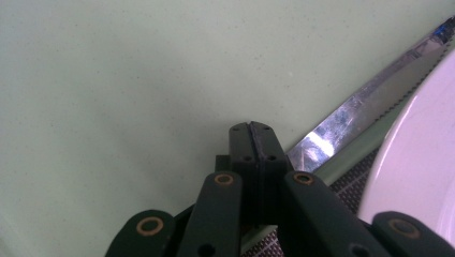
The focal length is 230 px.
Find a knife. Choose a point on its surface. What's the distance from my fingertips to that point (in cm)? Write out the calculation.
Where the fingertips would meet: pixel (245, 141), depth ≈ 11.2 cm
Knife: pixel (381, 95), depth ≈ 10.4 cm
Forward = object depth − fingertip depth = 10.4 − 11.2 = -0.8 cm
Right of the fingertips ≈ 6.0 cm
Down from the fingertips ≈ -2.1 cm
Distance = √(forward² + right² + down²) = √((-0.8)² + 6.0² + (-2.1)²) = 6.4 cm
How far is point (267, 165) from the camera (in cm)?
7.4
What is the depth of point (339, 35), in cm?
10.6
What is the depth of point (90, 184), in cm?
12.2
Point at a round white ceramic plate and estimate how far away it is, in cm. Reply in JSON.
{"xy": [410, 189], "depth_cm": 7.6}
